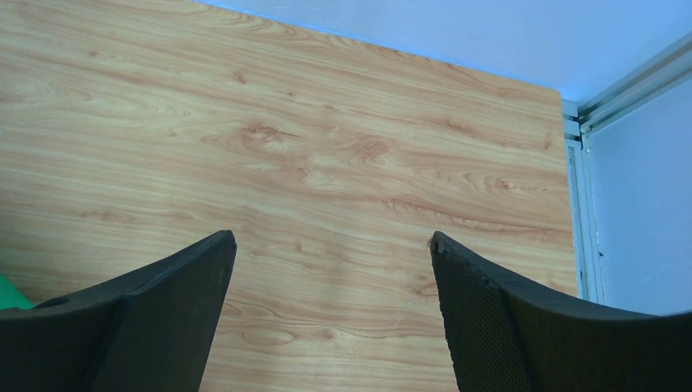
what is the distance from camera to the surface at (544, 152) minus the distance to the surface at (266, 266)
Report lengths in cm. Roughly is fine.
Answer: Around 10 centimeters, I think.
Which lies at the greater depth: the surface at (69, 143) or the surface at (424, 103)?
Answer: Probably the surface at (424, 103).
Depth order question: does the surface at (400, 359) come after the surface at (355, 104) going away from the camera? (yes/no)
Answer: no
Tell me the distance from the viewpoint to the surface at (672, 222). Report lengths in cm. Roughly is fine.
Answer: The surface at (672, 222) sits about 36 centimeters away.
